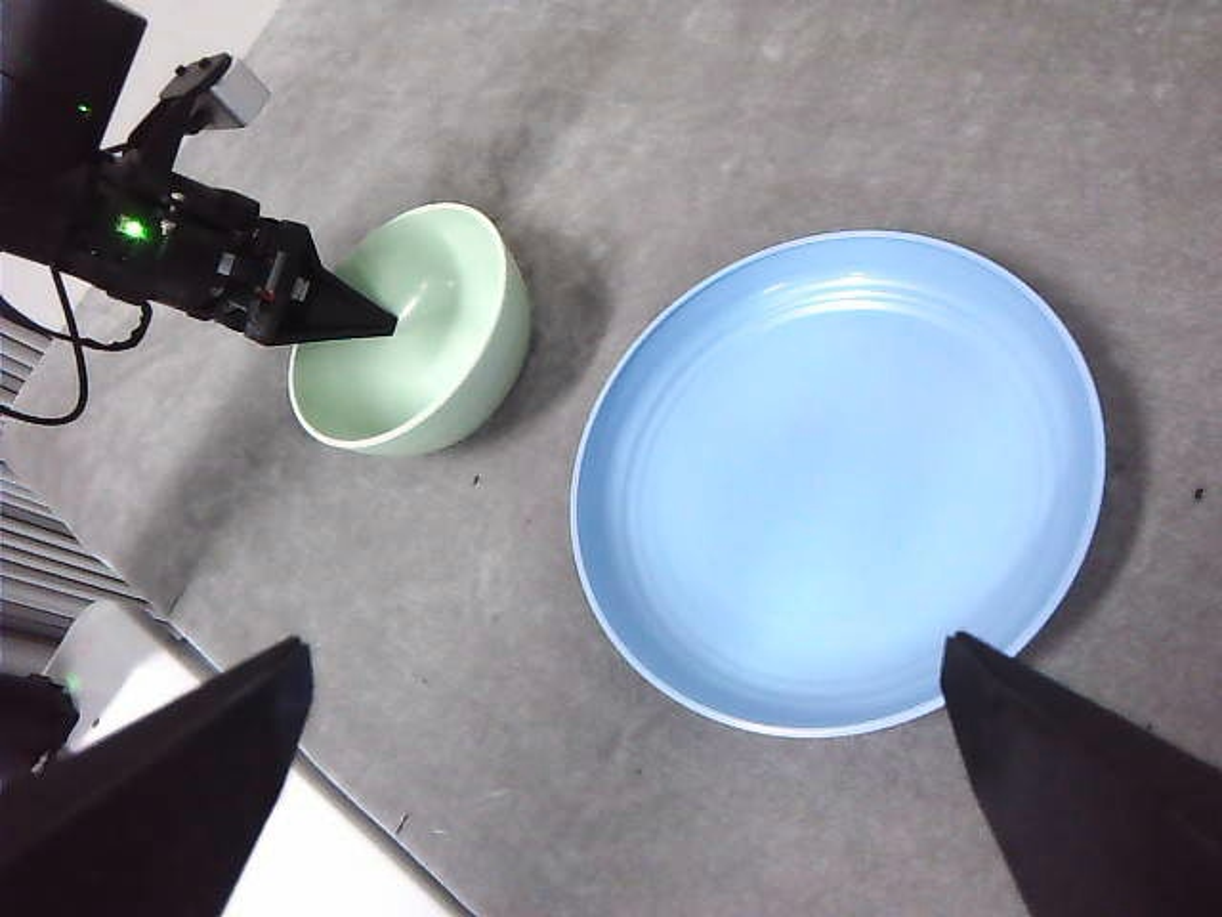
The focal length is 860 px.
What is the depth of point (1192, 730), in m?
0.26
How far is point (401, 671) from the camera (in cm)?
40.4
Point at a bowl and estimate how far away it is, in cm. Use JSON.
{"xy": [409, 392], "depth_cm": 46.4}
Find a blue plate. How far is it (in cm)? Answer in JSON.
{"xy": [837, 472], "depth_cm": 33.5}
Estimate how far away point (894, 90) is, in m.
0.40
